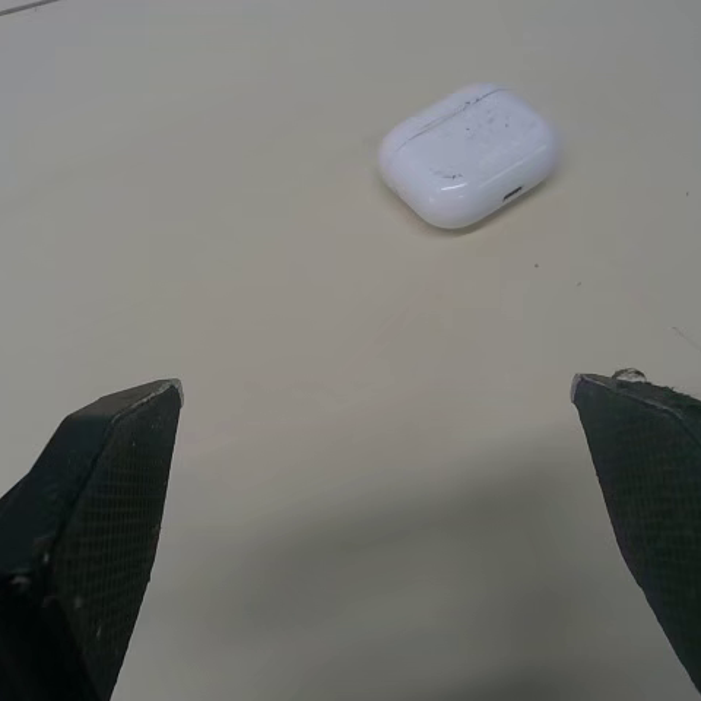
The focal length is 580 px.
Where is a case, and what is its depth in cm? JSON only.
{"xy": [468, 152], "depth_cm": 16.0}
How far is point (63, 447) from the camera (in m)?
0.069
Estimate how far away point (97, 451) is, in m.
0.068
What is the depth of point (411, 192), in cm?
16.4
